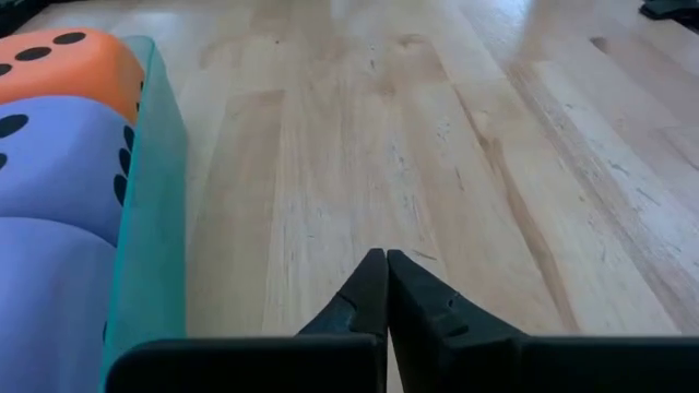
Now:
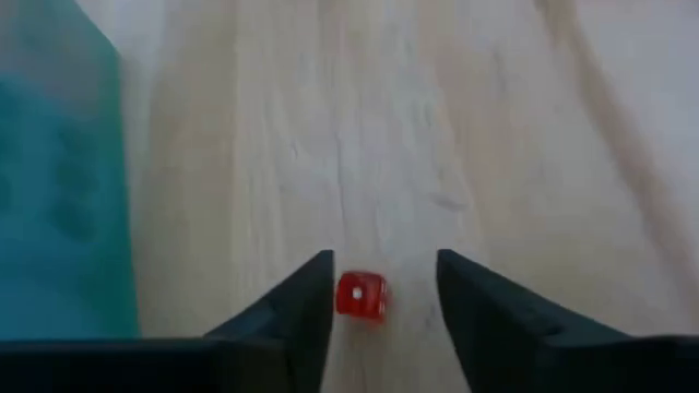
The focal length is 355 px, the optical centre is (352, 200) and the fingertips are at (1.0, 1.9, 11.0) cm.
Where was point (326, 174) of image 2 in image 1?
[342, 230]
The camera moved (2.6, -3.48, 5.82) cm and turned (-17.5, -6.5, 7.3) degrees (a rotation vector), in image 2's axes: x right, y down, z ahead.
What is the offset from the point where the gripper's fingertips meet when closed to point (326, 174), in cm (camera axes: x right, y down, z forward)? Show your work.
Match in image 1: (342, 230)
Lens distortion: small
With the camera's turn undone = (342, 230) rotated by (17.5, 6.5, -7.3) degrees = (380, 119)
Parallax in y = 119 - 174 = -55 px
Pixels from centre = 119 - 200 = -81 px
Depth = (focal length * move down - pixels from centre * move ahead) / parallax = (355 * (-3.48) - (-81) * 5.82) / (-55) = (-1235.4 - (-471.42)) / (-55) = -763.98 / (-55) = 13.9 cm
Right of the camera = (x - centre x) * depth / focal length = (326 - 352) * 13.9 / 355 = -1.0 cm
Down from the camera = (y - centre y) * depth / focal length = (174 - 200) * 13.9 / 355 = -1.0 cm
Offset = (right, down, depth) - fingertips = (-1.0, -1.0, 13.9) - (1.0, 1.9, 11.0) = (-2.0, -2.9, 2.9) cm
Between the fingers? no
